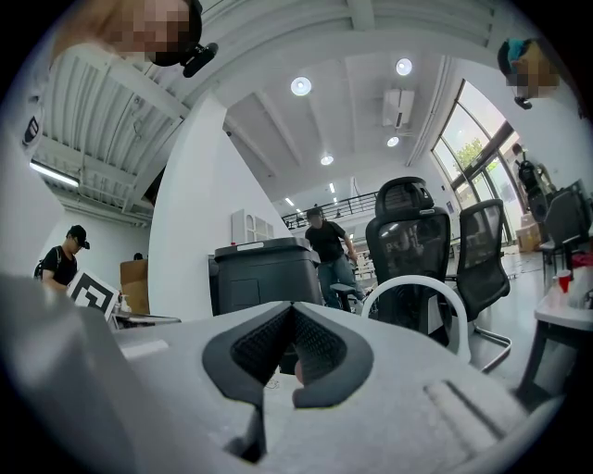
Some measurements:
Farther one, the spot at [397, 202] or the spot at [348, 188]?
The spot at [348, 188]
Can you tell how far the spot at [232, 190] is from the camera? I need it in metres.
2.24 m
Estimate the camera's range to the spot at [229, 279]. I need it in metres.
0.64 m
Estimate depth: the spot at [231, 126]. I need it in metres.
3.81 m
